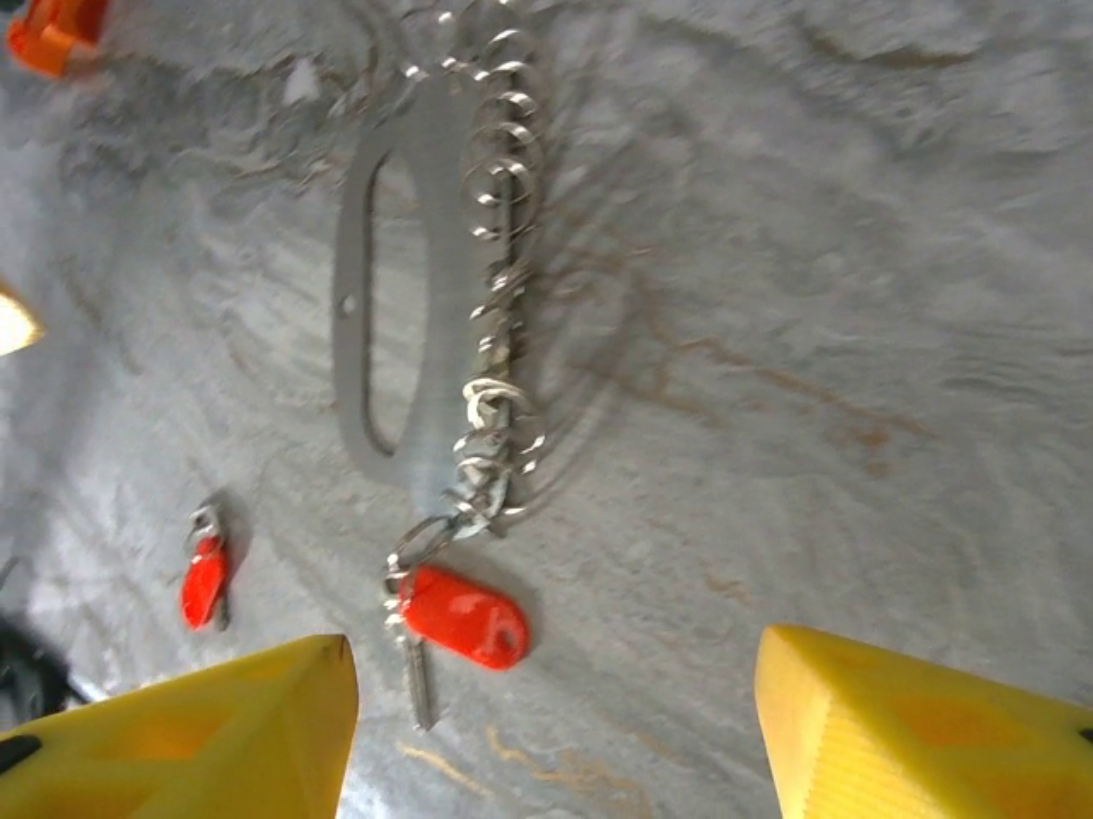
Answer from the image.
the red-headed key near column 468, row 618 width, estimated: 2 centimeters
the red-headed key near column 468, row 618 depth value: 20 centimeters
